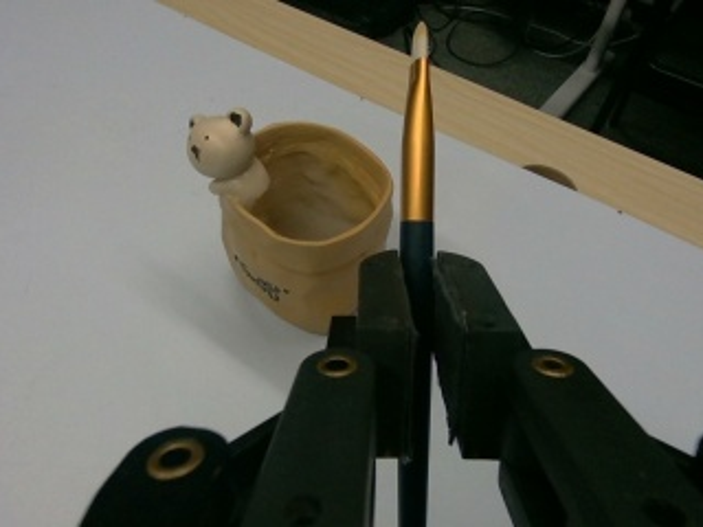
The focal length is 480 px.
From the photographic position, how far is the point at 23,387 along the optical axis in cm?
23.3

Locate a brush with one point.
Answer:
[418, 141]

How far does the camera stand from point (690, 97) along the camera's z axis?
2.673 ft

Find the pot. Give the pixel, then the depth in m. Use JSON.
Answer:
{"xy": [308, 249], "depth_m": 0.185}

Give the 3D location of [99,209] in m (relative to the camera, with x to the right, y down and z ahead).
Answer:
(-0.153, -0.033, 0.298)

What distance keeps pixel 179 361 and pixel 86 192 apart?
141 mm

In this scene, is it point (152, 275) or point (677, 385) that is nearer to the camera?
point (677, 385)

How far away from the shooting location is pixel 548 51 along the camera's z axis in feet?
5.07

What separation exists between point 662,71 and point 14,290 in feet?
3.23

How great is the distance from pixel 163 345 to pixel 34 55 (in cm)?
30.4

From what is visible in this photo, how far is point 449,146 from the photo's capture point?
33.0cm

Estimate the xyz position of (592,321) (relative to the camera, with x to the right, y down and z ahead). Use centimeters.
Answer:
(12.8, 3.1, 24.7)

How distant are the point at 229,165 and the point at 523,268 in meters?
0.17

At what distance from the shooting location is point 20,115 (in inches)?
13.83

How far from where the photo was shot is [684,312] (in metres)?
0.25

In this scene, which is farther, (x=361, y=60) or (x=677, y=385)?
(x=361, y=60)

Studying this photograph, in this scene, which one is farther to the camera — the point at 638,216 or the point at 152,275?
the point at 638,216

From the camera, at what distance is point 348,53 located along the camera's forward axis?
1.424 feet

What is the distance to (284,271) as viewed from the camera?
203mm
